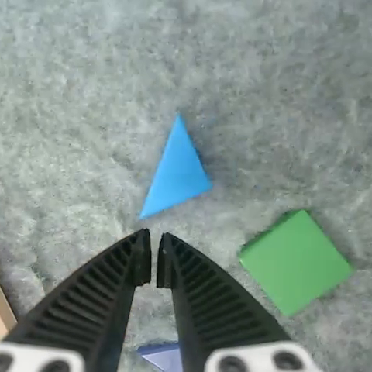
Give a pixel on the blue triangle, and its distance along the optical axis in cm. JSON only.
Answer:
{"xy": [175, 171], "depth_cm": 15.4}

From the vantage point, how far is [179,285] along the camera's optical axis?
10.1cm

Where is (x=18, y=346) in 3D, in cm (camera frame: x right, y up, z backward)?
(-3.5, -3.3, -7.2)

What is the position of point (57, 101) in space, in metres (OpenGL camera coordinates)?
(-0.060, 0.040, -0.163)

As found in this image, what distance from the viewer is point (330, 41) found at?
15.0 centimetres

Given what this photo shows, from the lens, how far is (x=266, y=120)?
15.6 cm

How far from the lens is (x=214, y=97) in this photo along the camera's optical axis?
157 mm

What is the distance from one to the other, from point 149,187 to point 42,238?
60mm

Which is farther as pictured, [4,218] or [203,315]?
[4,218]

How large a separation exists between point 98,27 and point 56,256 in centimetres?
11.1

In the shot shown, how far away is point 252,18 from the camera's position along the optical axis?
0.151m

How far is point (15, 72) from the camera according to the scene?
162mm

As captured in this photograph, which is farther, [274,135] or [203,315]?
[274,135]

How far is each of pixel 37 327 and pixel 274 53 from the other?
0.136 meters

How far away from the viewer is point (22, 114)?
0.165 m

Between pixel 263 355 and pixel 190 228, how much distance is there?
3.73 inches

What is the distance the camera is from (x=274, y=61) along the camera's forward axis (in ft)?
0.502

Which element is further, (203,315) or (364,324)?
(364,324)
